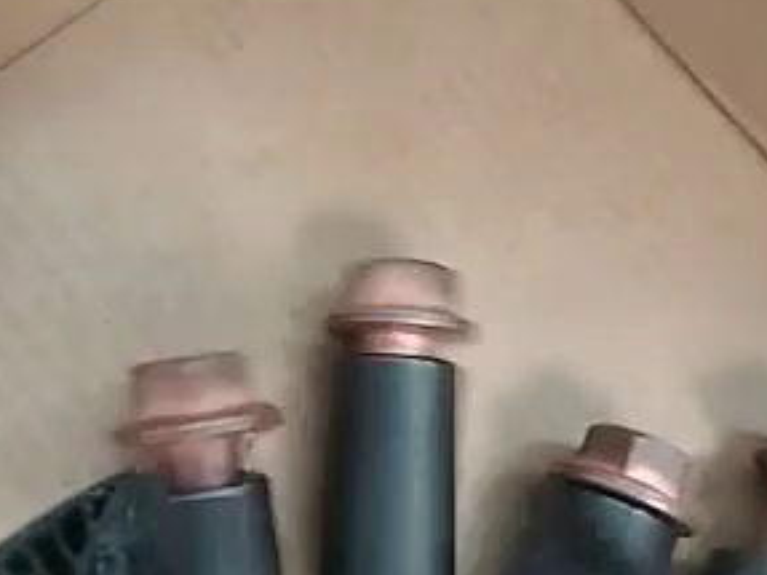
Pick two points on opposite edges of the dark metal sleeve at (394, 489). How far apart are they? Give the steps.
Real size ≈ 1.7 cm
Edges: (325, 487), (454, 492)
Size in pixels = √((454 - 325)² + (492 - 487)²) = 129 px
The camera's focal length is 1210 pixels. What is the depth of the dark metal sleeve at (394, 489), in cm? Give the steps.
Depth = focal length × real size / size in pixels = 1210 × 1.7 / 129 = 15.9 cm
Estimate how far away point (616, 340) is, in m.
0.188
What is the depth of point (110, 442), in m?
0.174
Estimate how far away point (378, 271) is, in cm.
17.0
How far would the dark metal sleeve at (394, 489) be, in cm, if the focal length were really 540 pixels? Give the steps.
Depth = focal length × real size / size in pixels = 540 × 1.7 / 129 = 7.1 cm
